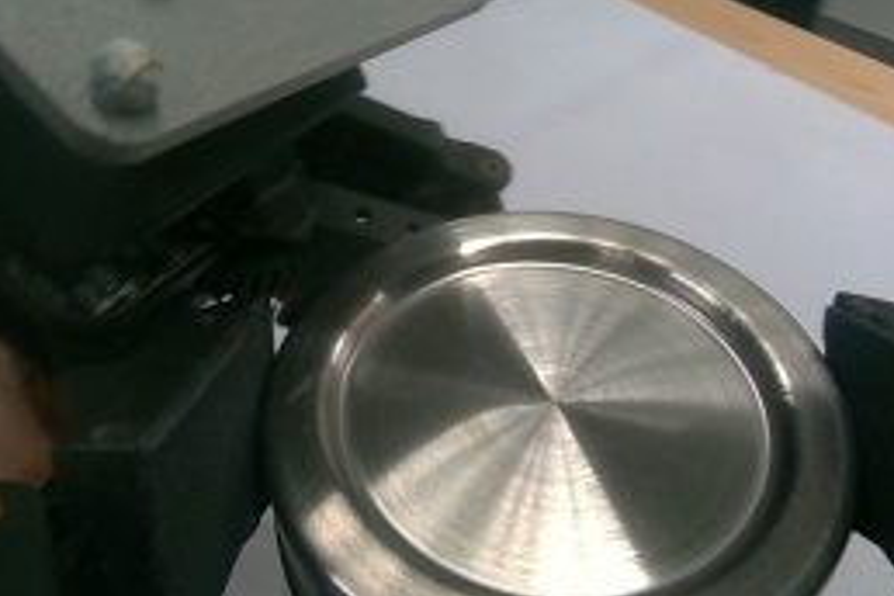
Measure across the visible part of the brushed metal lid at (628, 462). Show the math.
Real span ≈ 6.3 cm
Edges: (268, 462), (847, 462)
Span in pixels = 847 − 268 = 579 px
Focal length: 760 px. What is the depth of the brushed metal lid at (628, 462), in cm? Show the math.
Distance from the camera = focal length × real span / span in pixels = 760 × 6.3 / 579 = 8.3 cm
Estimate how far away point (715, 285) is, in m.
0.097
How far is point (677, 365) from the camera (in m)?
0.090
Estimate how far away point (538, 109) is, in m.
0.446
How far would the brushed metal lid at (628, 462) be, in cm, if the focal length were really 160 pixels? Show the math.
Distance from the camera = focal length × real span / span in pixels = 160 × 6.3 / 579 = 1.7 cm
